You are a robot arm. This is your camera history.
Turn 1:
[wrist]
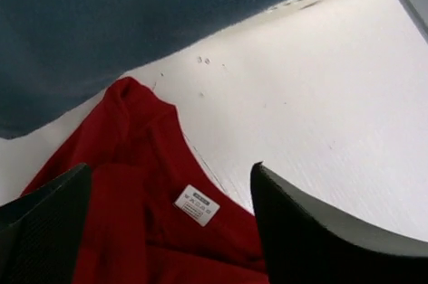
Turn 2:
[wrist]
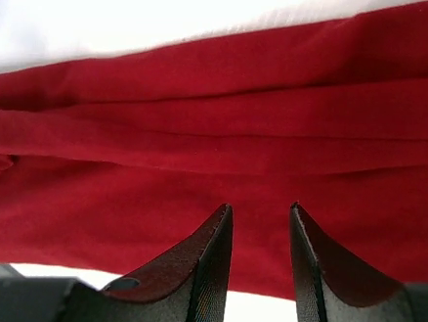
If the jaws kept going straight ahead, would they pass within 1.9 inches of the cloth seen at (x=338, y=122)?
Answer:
Yes
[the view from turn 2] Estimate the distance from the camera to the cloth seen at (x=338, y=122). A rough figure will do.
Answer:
Approximately 7 inches
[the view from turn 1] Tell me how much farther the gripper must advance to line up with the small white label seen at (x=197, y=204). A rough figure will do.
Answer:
Approximately 1 inch
